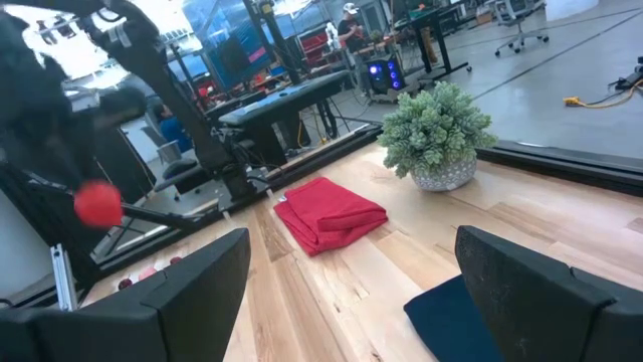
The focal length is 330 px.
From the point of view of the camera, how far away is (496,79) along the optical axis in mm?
3650

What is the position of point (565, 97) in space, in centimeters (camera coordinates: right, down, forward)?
(196.6, -69.0, 261.2)

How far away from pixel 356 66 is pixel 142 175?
3.025 meters

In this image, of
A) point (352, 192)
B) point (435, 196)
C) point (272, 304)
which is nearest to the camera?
point (272, 304)

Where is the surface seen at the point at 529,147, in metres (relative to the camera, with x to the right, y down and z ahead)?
(0.291, -0.049, 0.453)

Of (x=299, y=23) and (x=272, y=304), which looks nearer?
(x=272, y=304)

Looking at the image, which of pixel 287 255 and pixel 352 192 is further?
pixel 352 192

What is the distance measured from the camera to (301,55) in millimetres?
4244

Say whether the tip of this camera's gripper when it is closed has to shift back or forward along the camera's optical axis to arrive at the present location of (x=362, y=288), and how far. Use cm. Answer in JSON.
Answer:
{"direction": "forward", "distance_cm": 25.2}

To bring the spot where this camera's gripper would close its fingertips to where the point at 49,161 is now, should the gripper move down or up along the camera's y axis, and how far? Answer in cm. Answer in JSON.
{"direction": "up", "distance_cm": 3.9}

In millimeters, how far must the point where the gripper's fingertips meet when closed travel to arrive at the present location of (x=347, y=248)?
340

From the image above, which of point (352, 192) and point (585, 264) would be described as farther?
point (352, 192)

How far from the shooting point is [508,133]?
2.434 m

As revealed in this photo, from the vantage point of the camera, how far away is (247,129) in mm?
1156

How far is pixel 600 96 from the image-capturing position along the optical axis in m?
2.391

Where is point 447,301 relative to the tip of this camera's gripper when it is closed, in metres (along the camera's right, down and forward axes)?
(0.100, 0.086, 0.178)

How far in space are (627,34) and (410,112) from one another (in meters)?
4.455

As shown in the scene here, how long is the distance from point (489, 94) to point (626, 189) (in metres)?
3.474

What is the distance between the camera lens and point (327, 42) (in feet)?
13.582

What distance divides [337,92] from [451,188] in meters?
0.903

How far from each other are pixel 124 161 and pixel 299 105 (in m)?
3.499

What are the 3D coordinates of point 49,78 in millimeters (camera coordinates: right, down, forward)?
(-260, -99, 307)

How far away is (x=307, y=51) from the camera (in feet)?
13.792

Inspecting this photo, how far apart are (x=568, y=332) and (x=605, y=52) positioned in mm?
4266

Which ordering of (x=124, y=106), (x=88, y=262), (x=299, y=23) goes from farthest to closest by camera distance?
(x=299, y=23) → (x=88, y=262) → (x=124, y=106)

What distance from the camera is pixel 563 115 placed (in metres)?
2.355

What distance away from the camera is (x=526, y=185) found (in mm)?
410
